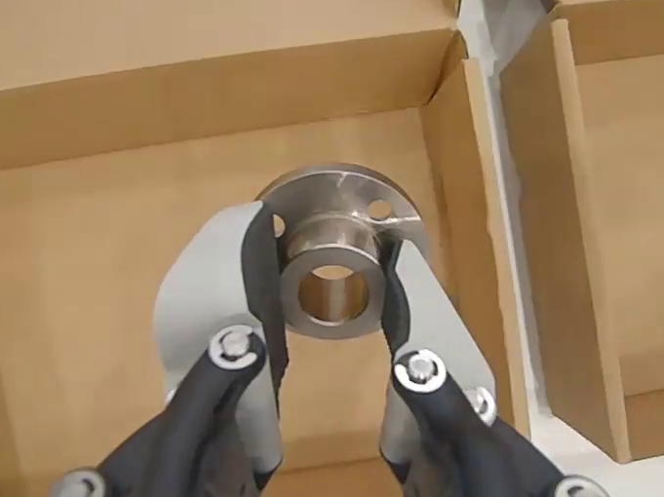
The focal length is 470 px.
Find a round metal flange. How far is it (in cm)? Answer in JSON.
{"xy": [337, 214], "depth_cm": 12.9}
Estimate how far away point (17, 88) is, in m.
0.21
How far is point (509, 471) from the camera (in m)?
0.07
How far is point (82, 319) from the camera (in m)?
0.27
